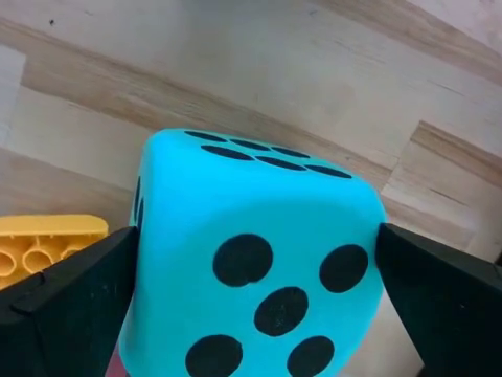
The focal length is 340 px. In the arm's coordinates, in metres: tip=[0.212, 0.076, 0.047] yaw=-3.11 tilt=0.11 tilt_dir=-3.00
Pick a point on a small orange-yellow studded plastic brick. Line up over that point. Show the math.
Small orange-yellow studded plastic brick: pixel (28, 248)
Where the gripper would land: (265, 245)
Error right in the image ≈ -0.092 m
Error up in the image ≈ -0.017 m
Image right, in the arm's axes = (cos(yaw), sin(yaw)) = (cos(-3.11), sin(-3.11)) = (-1.000, -0.032)
Image up, in the arm's axes = (-sin(yaw), cos(yaw)) = (0.032, -1.000)
Move = error right * image right + error up * image up = -0.092 * (-1.000, -0.032) + (-0.017) * (0.032, -1.000) = (0.091, 0.020) m
Goal = tip + move = (0.212, 0.076) + (0.091, 0.020) = (0.303, 0.096) m
Distance to move = sqrt(0.091^2 + 0.020^2) = 0.093 m
Lined up before moving (within 0.02 m)? 0.093 >= 0.02, so no
